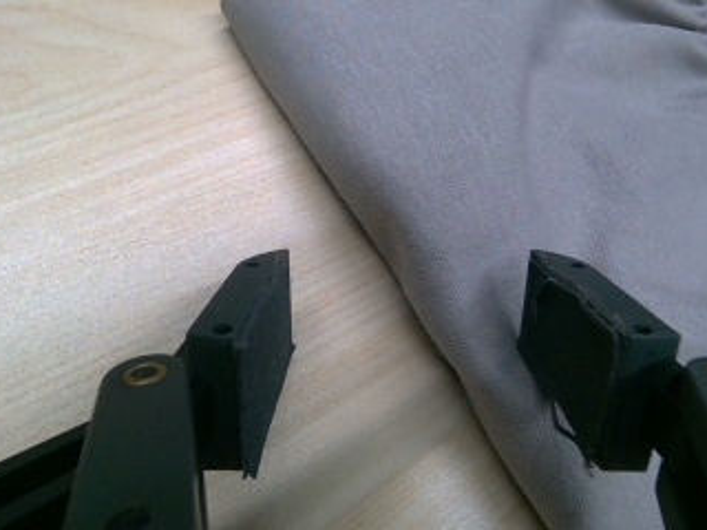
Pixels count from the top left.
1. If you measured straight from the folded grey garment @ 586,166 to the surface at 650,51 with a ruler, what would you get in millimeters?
71 mm
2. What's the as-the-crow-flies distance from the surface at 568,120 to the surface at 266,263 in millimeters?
110 mm
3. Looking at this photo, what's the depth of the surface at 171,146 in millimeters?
127 mm
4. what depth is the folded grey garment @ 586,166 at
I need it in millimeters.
137 mm
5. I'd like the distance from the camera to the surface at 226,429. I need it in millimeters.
69 mm
